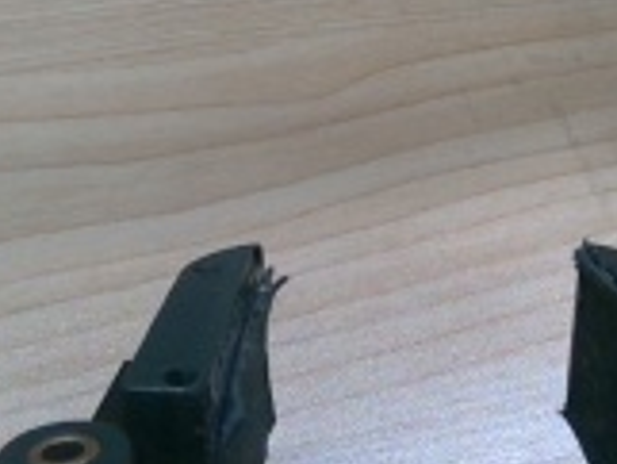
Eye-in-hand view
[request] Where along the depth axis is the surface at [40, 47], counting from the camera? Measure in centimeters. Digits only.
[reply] 18.4
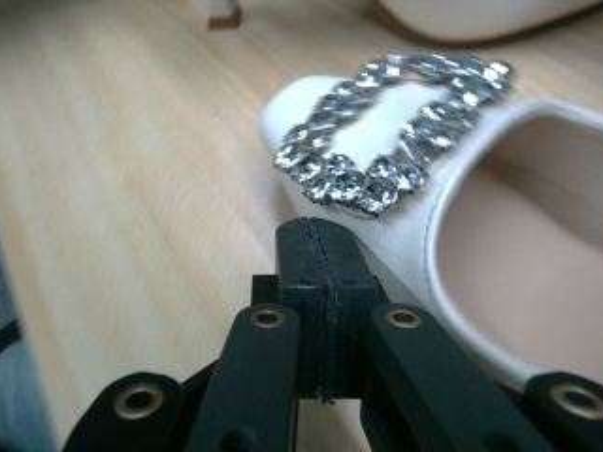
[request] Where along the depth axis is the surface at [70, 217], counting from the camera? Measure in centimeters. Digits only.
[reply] 15.0
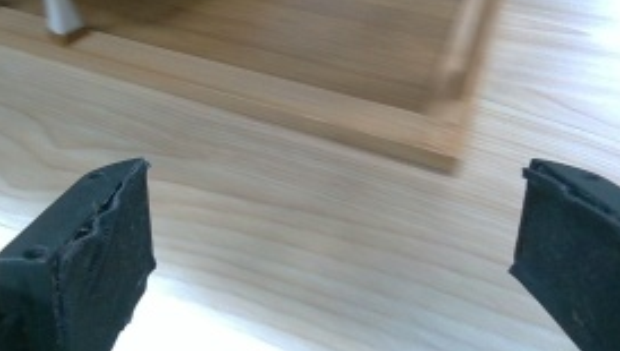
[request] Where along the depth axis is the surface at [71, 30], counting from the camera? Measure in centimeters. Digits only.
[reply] 25.3
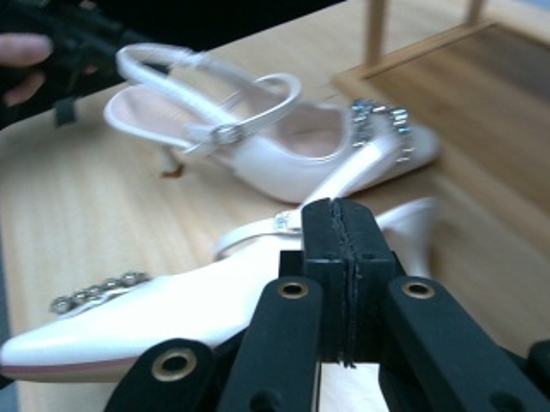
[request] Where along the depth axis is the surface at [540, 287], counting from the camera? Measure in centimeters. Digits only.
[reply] 20.8
